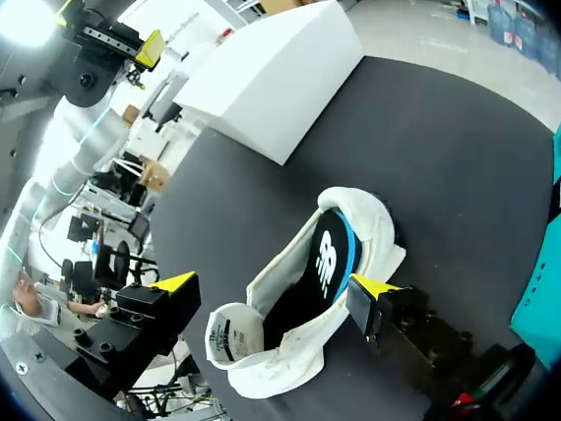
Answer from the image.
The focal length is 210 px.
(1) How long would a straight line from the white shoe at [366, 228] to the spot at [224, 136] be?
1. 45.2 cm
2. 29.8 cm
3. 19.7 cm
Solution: 1
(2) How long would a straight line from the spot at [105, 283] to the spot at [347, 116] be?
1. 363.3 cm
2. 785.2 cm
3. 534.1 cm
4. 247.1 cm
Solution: 4
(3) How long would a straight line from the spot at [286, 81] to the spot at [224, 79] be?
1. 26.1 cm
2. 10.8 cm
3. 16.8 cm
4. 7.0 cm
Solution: 2
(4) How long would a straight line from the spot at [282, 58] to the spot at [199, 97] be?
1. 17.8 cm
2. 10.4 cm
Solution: 1
